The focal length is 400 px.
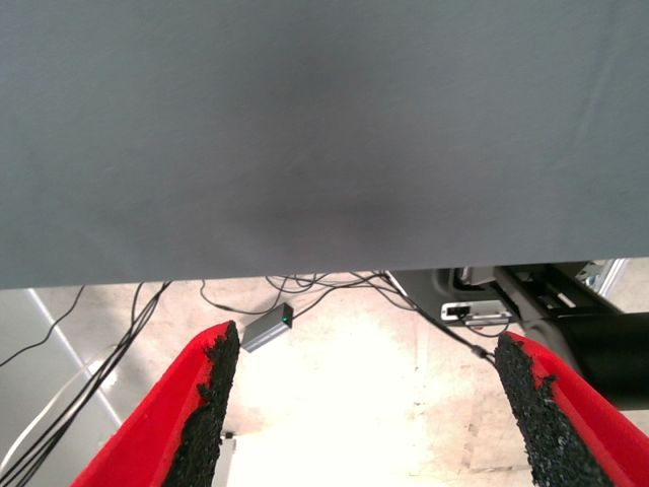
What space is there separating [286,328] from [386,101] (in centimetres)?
124.9

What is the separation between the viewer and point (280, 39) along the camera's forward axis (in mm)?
155

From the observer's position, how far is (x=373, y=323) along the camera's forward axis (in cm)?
148.2

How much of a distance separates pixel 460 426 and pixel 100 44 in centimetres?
210.1

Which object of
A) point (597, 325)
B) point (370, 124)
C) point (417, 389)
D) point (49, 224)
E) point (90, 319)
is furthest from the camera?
point (417, 389)

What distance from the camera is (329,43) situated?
0.511 feet

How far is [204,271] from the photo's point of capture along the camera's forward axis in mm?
222

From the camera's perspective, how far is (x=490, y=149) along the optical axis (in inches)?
7.12

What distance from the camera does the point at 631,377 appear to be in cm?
46.6

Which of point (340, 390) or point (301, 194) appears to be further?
point (340, 390)

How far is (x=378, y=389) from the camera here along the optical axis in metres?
1.710

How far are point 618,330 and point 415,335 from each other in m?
1.052

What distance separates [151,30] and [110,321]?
1553mm

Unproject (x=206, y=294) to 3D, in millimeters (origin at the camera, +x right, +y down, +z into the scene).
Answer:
(-444, 168, 1400)

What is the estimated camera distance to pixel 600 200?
0.642ft

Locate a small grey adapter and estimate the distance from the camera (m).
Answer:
(267, 328), 1.367 m

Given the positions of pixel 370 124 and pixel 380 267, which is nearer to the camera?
pixel 370 124

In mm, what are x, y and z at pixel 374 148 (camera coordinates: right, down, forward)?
(20, -45, 181)
